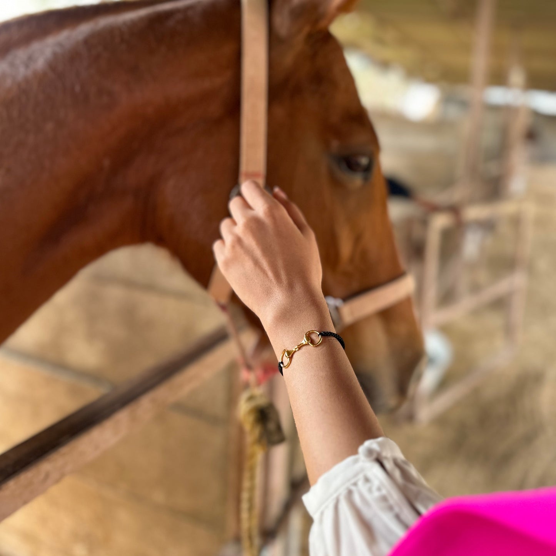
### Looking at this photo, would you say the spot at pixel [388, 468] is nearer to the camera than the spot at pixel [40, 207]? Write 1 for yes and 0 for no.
1

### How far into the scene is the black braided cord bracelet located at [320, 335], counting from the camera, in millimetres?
643

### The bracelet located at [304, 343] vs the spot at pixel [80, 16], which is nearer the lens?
bracelet located at [304, 343]

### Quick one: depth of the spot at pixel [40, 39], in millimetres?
931

